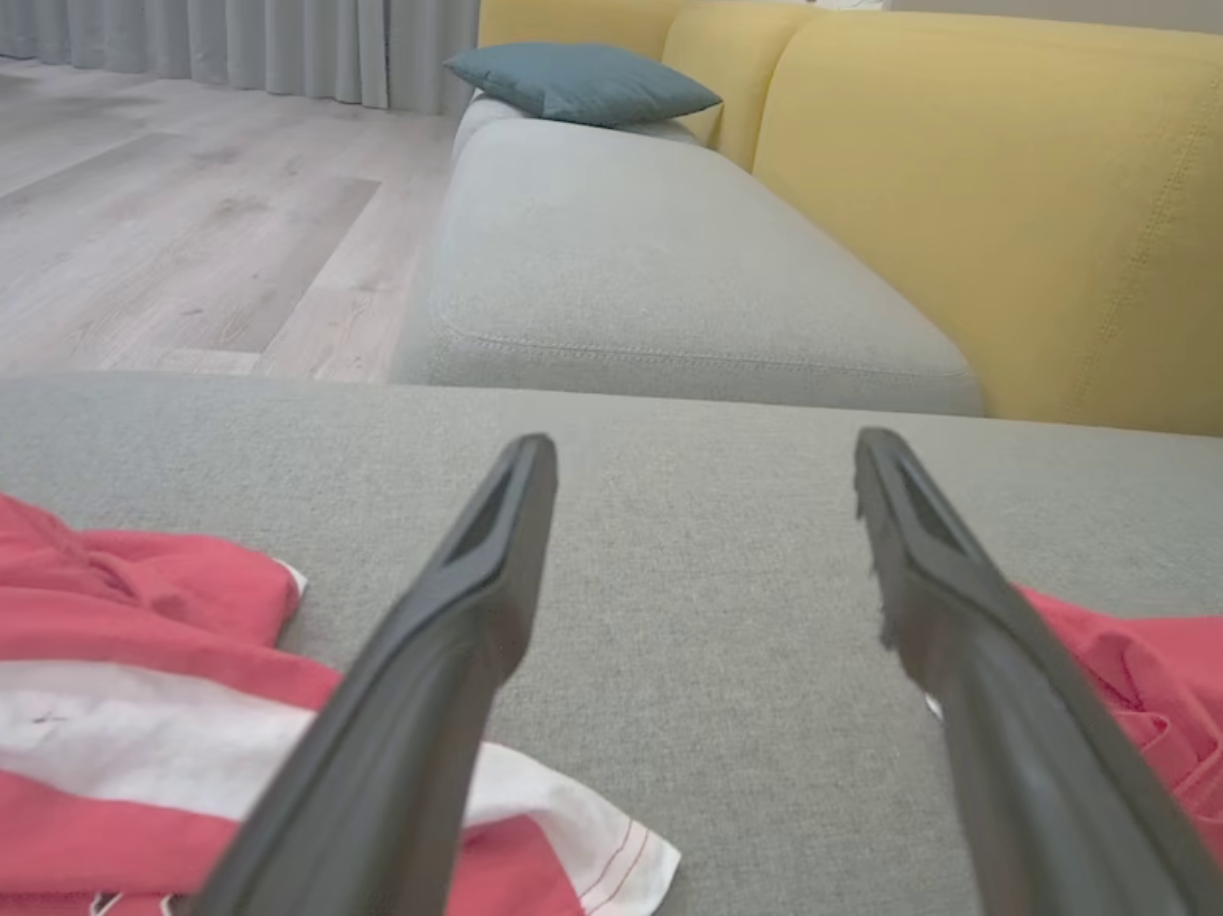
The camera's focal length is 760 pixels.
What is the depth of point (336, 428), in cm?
39.4
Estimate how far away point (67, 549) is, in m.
0.216
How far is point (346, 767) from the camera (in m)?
0.059
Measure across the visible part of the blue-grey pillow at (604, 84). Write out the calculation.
True size ≈ 63.3 cm
Endpoints: (451, 70), (717, 96)
Size in pixels = √((717 − 451)² + (96 − 70)²) = 267 px
